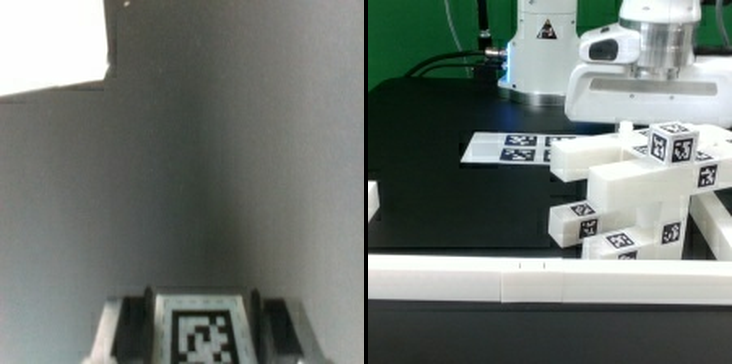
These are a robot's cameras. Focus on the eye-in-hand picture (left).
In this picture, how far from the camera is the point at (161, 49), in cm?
10.1cm, roughly.

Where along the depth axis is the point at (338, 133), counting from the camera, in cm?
It's roughly 10.7cm from the lens.

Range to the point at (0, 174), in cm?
The camera is 10.9cm from the point at (0, 174).

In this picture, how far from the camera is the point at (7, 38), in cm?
9.9cm, roughly.

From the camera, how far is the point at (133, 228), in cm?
It's roughly 11.4cm from the lens.

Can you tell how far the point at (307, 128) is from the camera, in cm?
I'd say 10.7cm.

